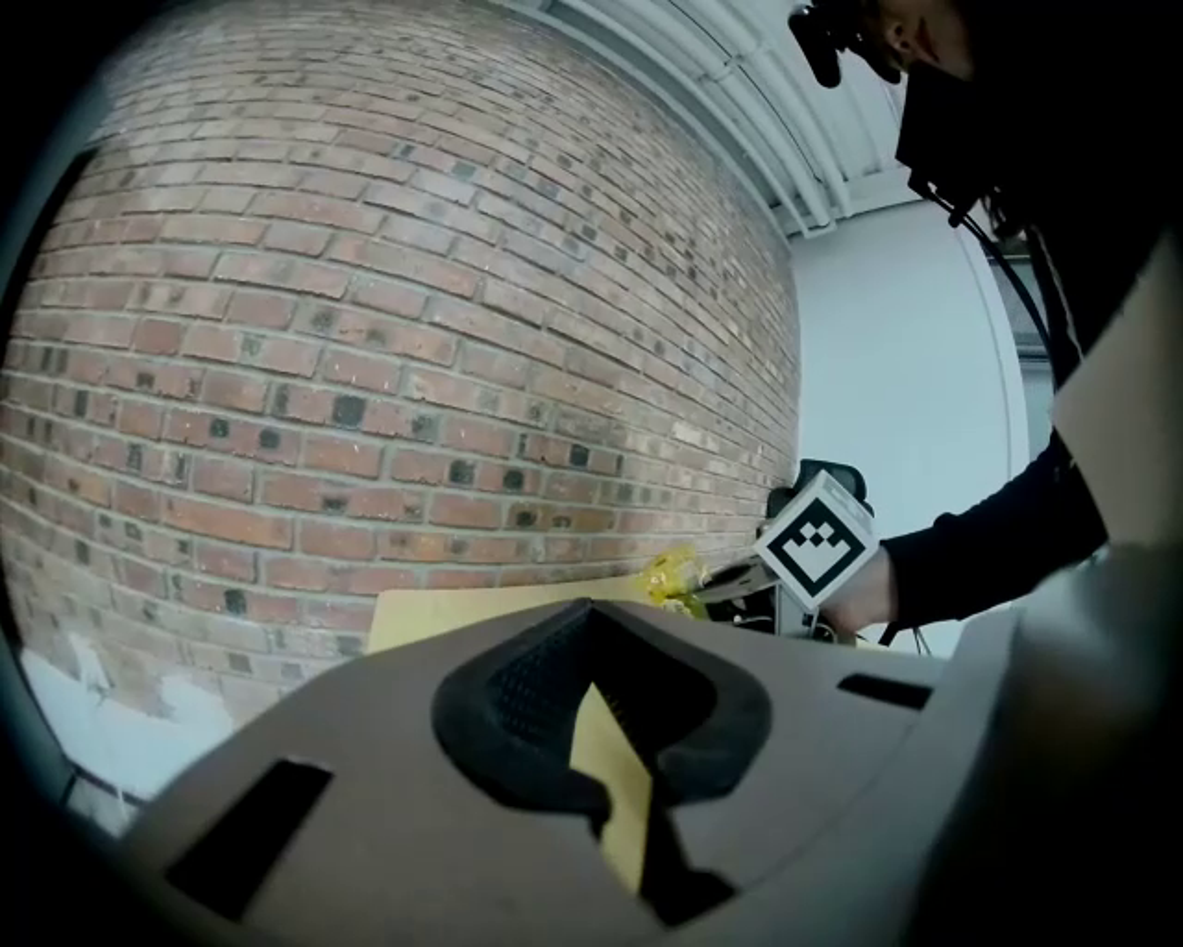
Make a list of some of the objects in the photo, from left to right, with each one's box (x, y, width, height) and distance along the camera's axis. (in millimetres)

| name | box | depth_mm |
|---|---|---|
| yellow plastic packet | [640, 544, 70, 76] | 268 |
| black office chair | [765, 459, 109, 61] | 964 |

